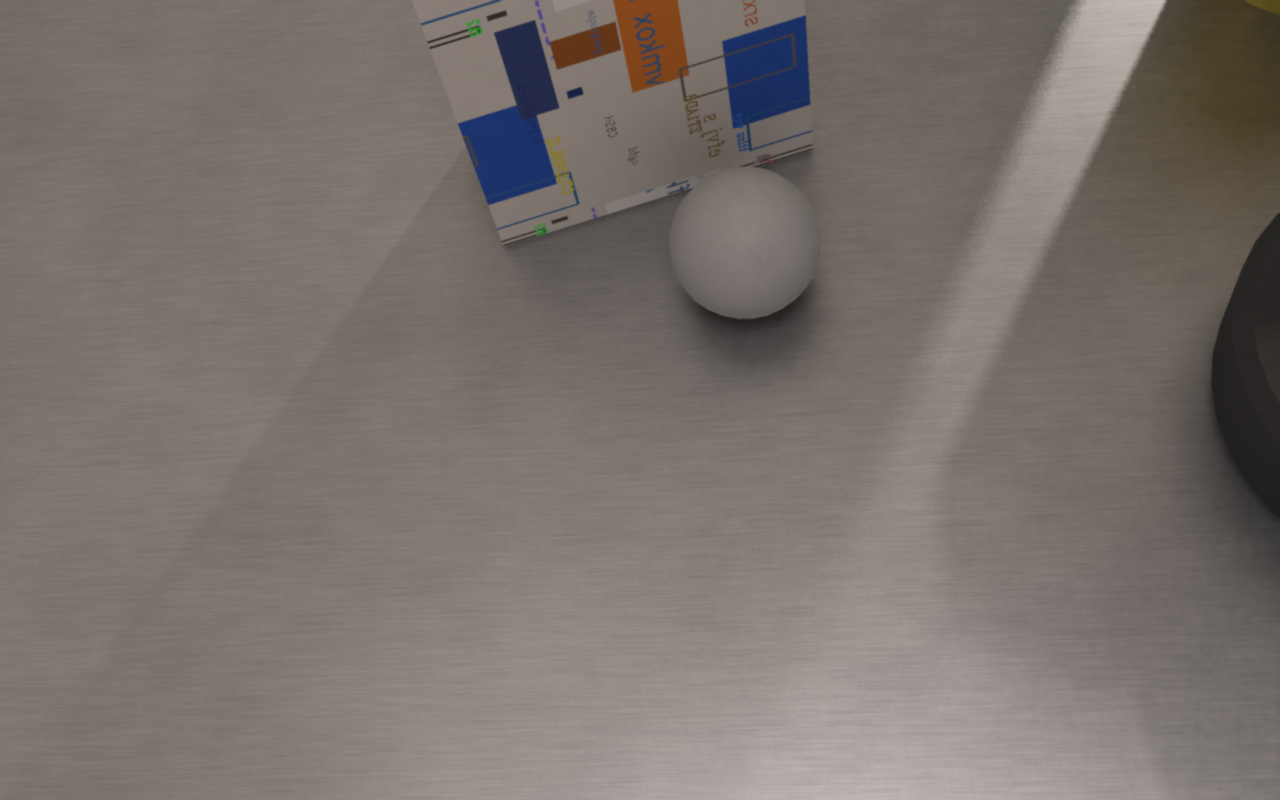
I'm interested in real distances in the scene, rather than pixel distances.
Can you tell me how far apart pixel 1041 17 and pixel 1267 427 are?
156 millimetres

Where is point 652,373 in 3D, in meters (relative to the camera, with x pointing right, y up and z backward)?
(0.003, 0.007, -0.439)

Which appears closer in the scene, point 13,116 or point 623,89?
point 623,89

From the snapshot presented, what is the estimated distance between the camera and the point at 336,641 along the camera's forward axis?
416 mm

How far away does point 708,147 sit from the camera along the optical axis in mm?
449

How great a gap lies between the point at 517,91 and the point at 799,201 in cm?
7.7

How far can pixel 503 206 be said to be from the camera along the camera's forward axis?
44.6cm

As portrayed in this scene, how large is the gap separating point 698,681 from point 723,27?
16.2cm

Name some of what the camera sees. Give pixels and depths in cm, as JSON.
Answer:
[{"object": "ball", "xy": [744, 242], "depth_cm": 41.0}]

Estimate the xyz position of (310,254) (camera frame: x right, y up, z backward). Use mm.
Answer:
(-95, 42, -470)

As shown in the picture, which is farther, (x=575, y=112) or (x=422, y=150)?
(x=422, y=150)

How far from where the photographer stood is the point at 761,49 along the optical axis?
0.419 metres

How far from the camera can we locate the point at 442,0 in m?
0.372

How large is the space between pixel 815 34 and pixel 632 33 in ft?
0.331

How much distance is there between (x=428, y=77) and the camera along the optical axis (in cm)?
49.4

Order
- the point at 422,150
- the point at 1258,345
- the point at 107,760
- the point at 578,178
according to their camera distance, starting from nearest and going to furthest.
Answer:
the point at 1258,345 → the point at 107,760 → the point at 578,178 → the point at 422,150

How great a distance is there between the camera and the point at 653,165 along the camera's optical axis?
17.68 inches

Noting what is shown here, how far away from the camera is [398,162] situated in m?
0.481
